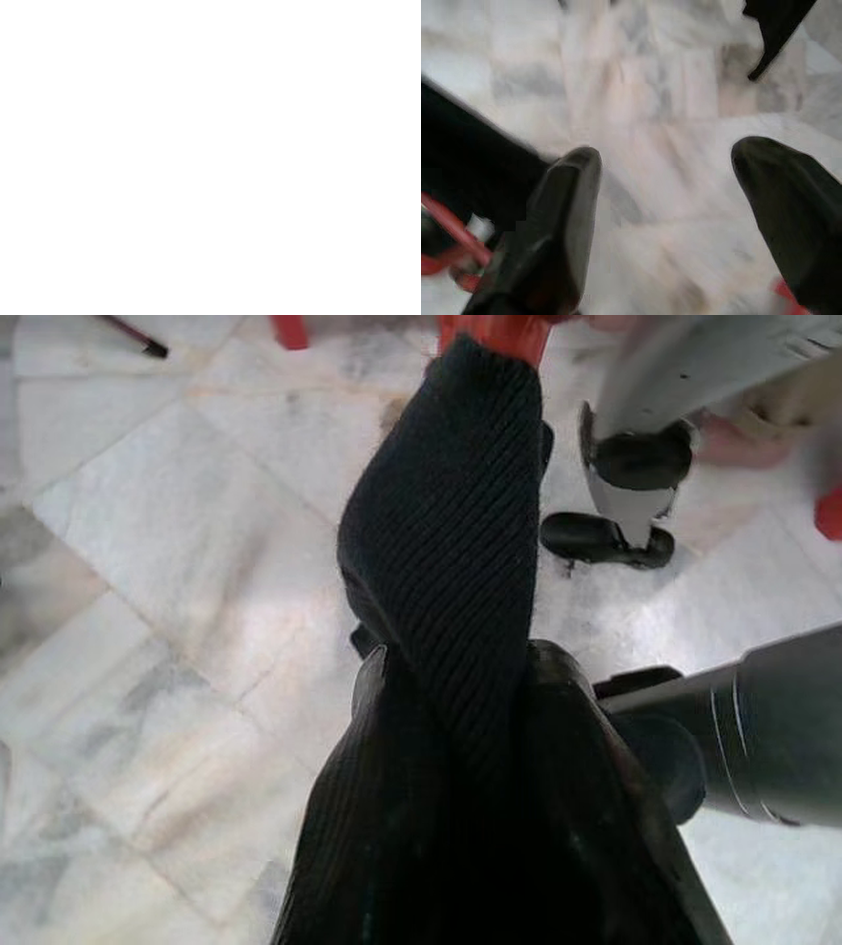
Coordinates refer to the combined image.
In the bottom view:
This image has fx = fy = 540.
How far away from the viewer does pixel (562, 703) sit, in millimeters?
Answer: about 62 millimeters
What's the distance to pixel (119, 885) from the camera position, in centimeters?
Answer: about 79.1 centimeters
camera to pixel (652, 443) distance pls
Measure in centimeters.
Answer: about 42.9 centimeters
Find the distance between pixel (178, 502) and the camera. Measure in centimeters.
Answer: about 84.8 centimeters
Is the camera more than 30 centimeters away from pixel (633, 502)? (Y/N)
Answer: Y
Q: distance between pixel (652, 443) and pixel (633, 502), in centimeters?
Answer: about 10.0 centimeters
